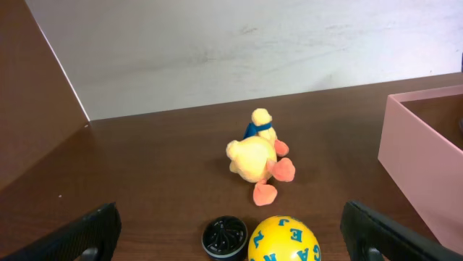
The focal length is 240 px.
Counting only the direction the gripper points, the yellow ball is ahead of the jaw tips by 73 mm.
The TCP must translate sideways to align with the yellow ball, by 47 mm right.
